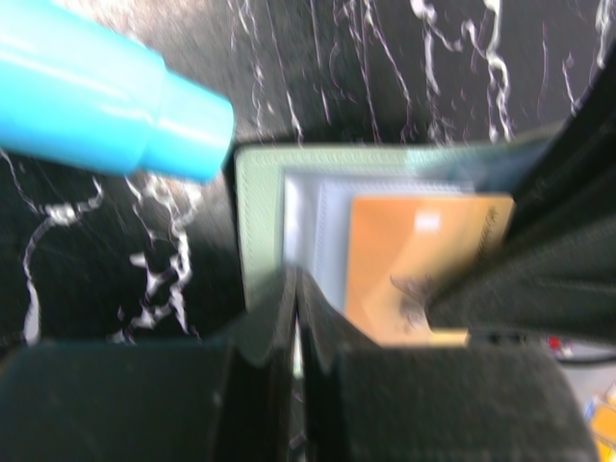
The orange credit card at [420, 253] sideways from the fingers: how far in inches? Right: 1.7 inches
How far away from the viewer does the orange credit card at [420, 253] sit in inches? About 5.1 inches
